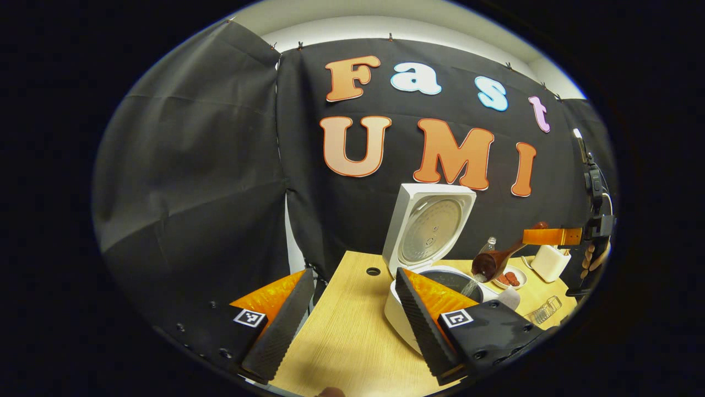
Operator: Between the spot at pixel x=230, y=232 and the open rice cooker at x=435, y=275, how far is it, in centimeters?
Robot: 72.9 cm
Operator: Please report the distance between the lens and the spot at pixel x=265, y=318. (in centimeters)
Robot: 6.5 cm
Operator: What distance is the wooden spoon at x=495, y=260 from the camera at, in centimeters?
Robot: 24.7 cm
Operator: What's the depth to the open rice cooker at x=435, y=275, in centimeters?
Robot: 41.0 cm
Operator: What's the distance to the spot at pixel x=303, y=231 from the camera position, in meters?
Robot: 1.030 m
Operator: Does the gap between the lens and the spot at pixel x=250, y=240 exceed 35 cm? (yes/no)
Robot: yes
